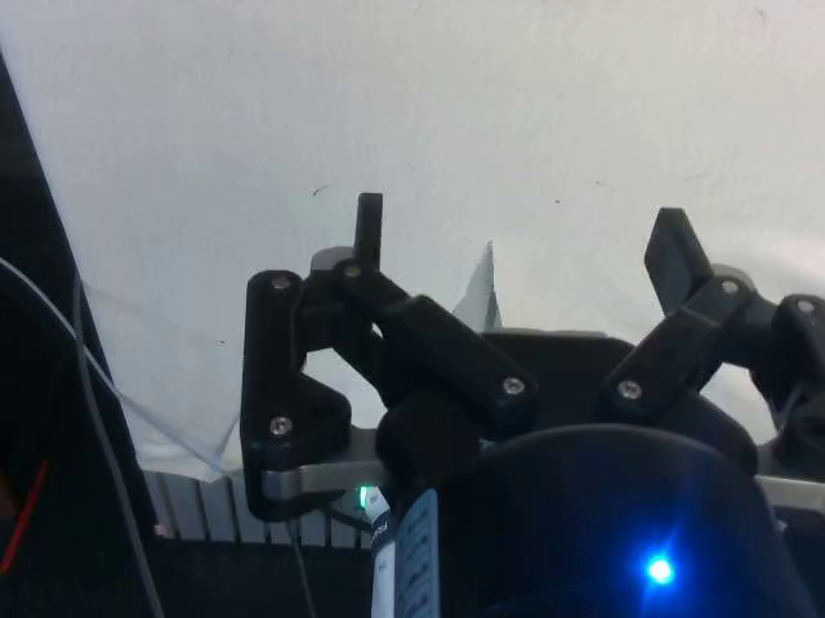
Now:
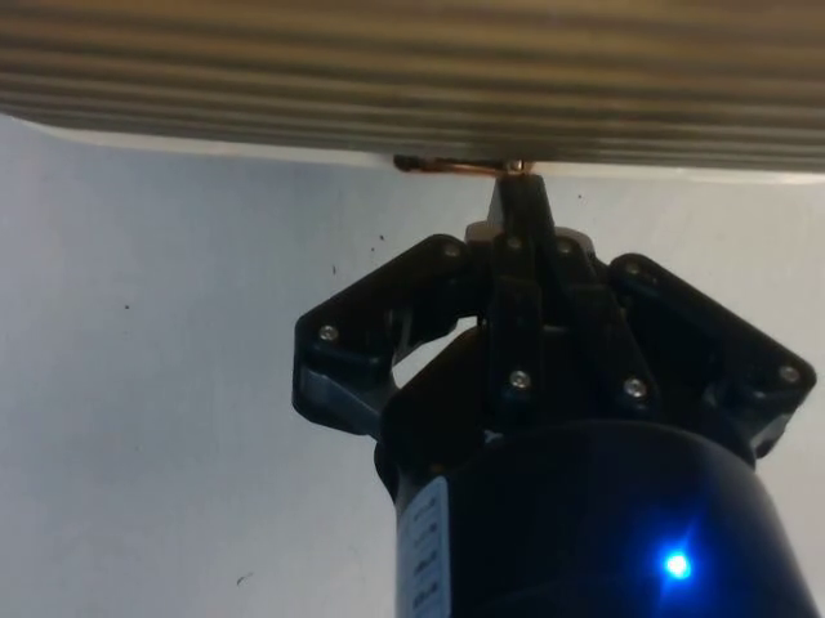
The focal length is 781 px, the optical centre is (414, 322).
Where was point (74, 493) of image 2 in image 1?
[177, 96]
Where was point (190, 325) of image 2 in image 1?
out of view
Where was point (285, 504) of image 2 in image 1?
[354, 115]
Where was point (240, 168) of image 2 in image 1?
out of view
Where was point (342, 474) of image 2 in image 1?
[403, 86]
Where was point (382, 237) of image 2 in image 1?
out of view
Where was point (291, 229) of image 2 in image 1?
out of view
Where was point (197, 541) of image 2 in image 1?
[280, 149]
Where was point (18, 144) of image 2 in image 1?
out of view
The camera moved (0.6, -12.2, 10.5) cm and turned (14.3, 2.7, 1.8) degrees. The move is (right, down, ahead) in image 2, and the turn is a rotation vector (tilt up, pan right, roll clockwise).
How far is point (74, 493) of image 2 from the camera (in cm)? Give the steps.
In image 1: (177, 96)
Lens distortion: small
Corrected for the turn = (177, 96) rotated by (-14.3, -2.7, -1.8) degrees = (142, 303)
Disparity in y = 303 − 493 = -190 px
Pixels from centre = 303 − 322 = -19 px
Depth = (focal length × move down − pixels from centre × move ahead) / disparity = (781 × (-12.2) − (-19) × 10.5) / (-190) = (-9528.2 − (-199.5)) / (-190) = -9328.7 / (-190) = 49.1 cm
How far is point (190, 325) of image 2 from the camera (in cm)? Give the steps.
In image 1: out of view, so can't triangulate
Depth by eye ≈ 43.7 cm
